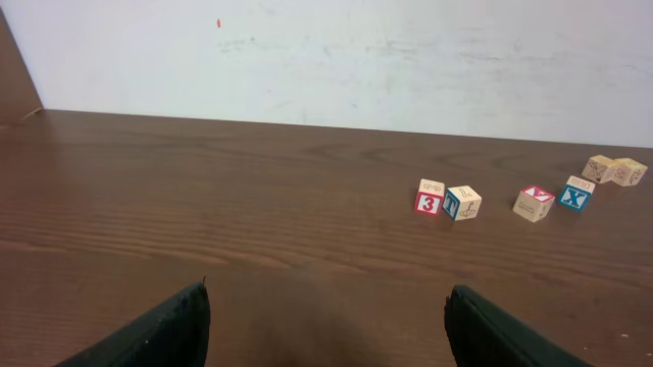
Operator: Which way is the red-faced cube near (534, 204) from the gripper, left or right?
Robot: It's right for the red-faced cube near (534, 204).
Operator: left or right to line up w/ the blue-sided cube near (576, 192)?
Robot: Right!
Operator: What's the approach distance from the fingertips to the blue-sided cube near (576, 192) (m)?
Robot: I'd say 0.299 m.
Operator: Would moving the gripper 0.1 m in its pointing direction leave it still before the red-faced cube near (534, 204)?
Robot: yes
